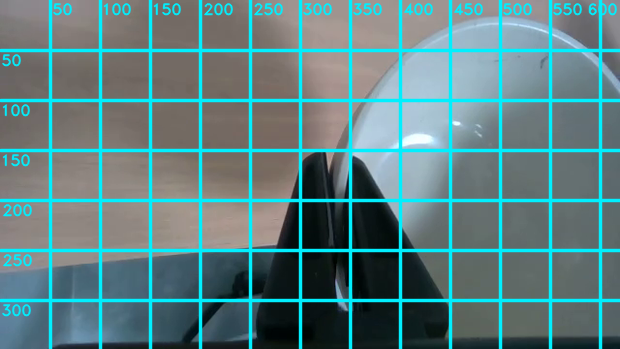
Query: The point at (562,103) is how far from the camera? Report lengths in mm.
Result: About 140 millimeters.
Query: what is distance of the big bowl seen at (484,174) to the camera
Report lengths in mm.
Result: About 161 millimeters.
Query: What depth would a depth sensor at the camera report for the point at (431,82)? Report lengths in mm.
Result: About 136 millimeters.
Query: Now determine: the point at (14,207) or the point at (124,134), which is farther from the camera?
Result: The point at (124,134).
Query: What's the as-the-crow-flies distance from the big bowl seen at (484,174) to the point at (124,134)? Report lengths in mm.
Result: About 207 millimeters.
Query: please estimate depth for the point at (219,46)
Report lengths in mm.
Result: About 230 millimeters.
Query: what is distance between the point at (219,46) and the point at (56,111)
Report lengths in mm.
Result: About 111 millimeters.
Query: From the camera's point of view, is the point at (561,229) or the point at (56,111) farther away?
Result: The point at (56,111).
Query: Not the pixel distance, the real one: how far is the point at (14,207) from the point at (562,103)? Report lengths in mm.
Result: About 273 millimeters.
